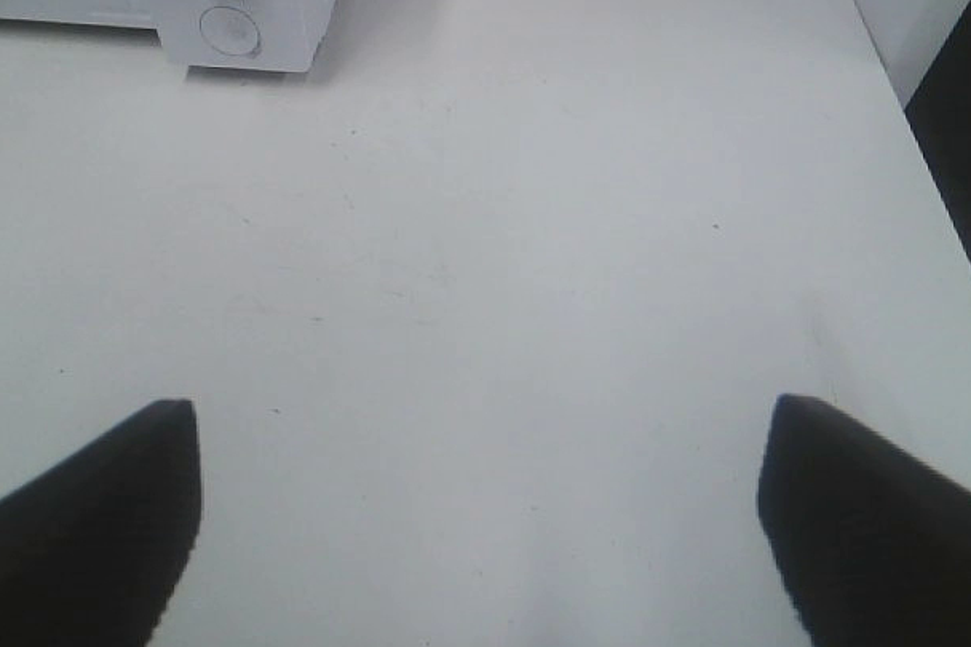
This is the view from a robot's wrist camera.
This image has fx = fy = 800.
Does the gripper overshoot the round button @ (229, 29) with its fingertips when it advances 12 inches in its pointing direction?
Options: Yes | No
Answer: No
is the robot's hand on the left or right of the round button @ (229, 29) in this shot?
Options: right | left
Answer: right
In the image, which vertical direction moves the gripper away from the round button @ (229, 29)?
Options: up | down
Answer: down
